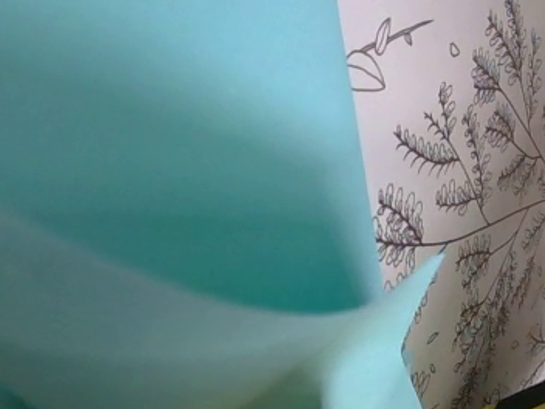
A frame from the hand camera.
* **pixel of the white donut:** not visible
* **paper in view:** 1
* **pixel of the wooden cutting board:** not in view
